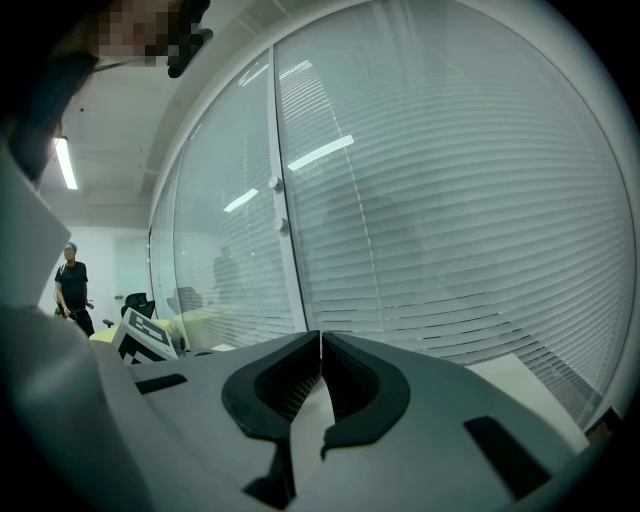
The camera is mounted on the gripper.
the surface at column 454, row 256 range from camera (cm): 20
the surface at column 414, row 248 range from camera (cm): 23
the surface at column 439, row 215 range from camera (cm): 21
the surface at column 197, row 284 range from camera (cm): 60
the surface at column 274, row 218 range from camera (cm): 36
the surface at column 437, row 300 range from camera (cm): 21
